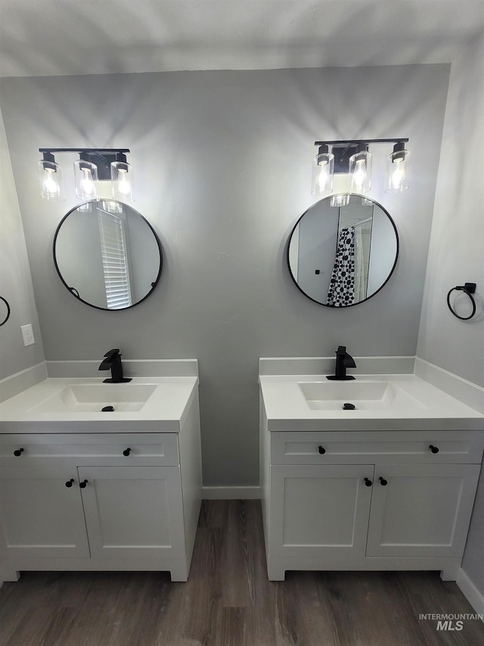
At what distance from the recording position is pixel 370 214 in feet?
4.61

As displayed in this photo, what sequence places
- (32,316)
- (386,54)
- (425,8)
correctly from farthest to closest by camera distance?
(32,316) > (386,54) > (425,8)

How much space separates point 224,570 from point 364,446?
98cm

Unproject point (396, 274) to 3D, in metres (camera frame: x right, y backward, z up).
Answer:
(0.89, -1.48, 0.28)

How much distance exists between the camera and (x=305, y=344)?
1.55m

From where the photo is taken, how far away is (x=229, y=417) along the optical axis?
5.38 feet

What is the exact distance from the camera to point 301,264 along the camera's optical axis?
4.76ft

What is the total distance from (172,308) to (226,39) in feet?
4.23

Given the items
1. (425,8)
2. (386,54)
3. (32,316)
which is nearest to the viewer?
(425,8)

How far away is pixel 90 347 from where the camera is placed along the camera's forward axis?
1.57m

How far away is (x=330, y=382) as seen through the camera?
1.49m

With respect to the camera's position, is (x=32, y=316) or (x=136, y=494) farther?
(x=32, y=316)

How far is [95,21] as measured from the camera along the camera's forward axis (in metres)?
1.07

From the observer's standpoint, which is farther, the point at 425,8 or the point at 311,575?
the point at 311,575

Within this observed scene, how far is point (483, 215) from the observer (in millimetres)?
1118

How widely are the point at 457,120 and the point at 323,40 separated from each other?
75cm

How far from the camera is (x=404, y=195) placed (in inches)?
54.9

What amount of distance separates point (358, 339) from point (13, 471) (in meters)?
1.87

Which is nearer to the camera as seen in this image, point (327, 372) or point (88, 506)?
point (88, 506)

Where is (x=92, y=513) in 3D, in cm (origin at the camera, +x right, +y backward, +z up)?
(-70, -120, -89)

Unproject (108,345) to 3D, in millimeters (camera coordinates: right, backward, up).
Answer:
(-813, -1562, -138)

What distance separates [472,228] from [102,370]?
2.04 m

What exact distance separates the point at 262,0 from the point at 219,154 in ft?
1.81
